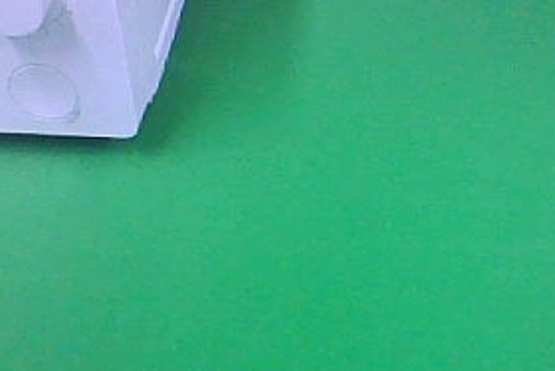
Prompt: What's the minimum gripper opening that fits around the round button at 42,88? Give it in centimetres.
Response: ~3.4 cm

